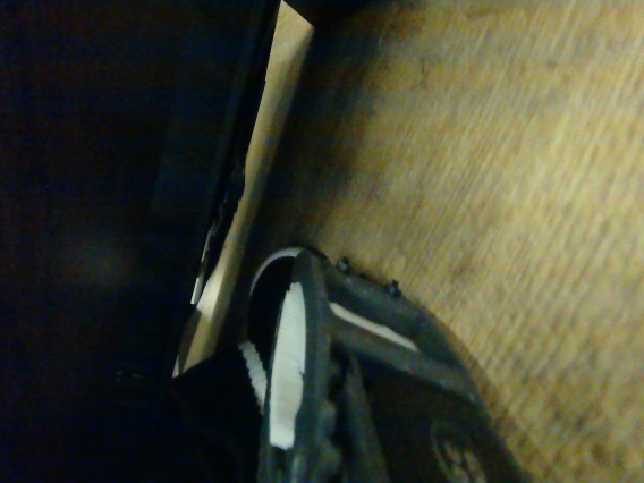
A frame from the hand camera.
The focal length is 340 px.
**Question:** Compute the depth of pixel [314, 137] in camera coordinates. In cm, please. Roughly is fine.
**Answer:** 20 cm.

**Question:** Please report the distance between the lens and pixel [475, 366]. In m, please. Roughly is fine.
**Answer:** 0.08 m.

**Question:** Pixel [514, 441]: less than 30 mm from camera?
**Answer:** No.

